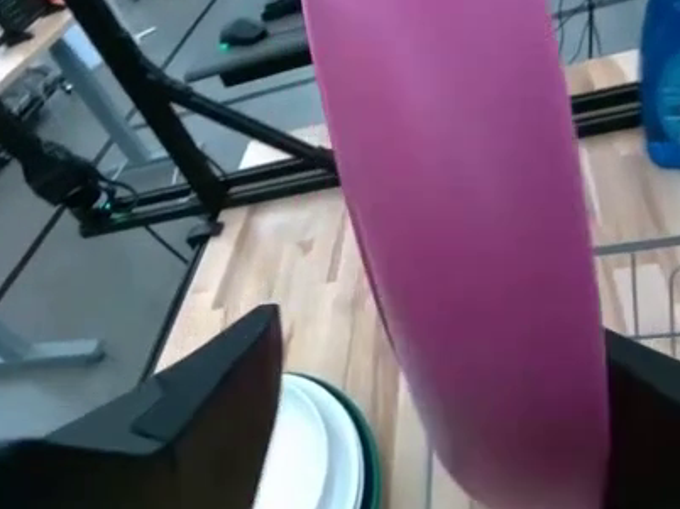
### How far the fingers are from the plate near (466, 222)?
That's about 5.2 cm.

